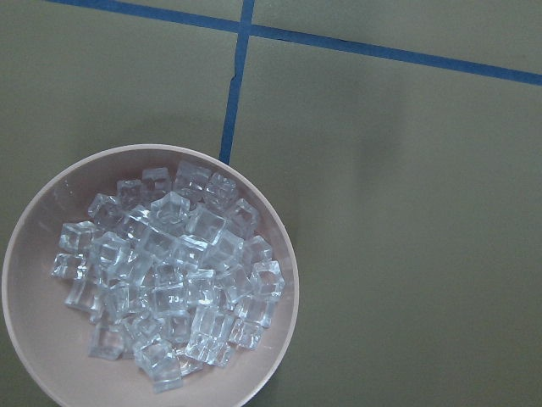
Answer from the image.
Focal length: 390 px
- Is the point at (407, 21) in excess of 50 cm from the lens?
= No
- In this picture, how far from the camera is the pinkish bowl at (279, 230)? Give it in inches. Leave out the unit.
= 10.8
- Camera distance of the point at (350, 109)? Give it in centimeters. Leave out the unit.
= 36.6
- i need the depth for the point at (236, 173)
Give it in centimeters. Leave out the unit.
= 26.8
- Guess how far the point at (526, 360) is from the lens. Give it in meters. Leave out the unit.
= 0.382
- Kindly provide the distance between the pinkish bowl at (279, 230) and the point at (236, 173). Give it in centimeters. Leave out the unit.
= 5.0
